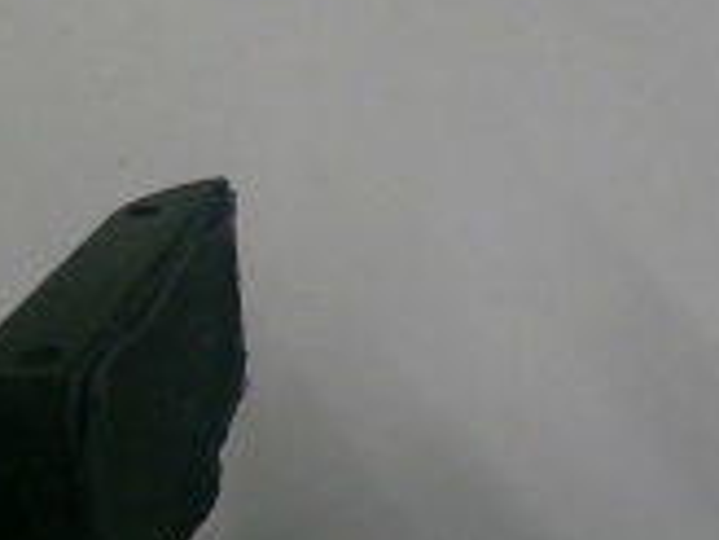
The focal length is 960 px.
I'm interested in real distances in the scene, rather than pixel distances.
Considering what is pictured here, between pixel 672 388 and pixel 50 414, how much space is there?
103mm

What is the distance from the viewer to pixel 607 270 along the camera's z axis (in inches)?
6.06

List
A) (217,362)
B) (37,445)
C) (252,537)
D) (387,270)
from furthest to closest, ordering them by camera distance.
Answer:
(387,270) → (252,537) → (217,362) → (37,445)

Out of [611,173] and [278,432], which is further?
[611,173]

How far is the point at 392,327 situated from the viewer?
5.46 inches

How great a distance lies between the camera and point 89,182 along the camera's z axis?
140 mm

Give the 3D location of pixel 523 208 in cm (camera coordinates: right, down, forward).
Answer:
(2.8, -1.0, 15.7)

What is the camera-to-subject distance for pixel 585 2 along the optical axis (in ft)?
0.635

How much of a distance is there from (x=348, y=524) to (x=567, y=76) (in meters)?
0.098

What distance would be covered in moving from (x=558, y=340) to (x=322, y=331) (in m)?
0.036

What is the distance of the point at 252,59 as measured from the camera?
16.1 centimetres

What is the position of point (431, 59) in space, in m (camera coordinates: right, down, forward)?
(0.013, -0.039, 0.172)

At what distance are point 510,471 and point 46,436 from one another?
3.02 inches

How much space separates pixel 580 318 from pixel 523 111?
0.140 feet

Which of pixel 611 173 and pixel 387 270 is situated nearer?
pixel 387 270

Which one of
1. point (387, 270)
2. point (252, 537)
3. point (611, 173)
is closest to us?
point (252, 537)

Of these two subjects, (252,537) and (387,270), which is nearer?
(252,537)

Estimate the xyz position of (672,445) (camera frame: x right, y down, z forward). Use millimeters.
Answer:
(46, 26, 138)

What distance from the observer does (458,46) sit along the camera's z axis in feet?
0.576

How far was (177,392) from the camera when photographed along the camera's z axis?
8.3 centimetres

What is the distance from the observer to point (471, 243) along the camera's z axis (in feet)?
0.494

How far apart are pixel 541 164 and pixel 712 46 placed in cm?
6.3

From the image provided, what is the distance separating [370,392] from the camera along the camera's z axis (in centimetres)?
13.2
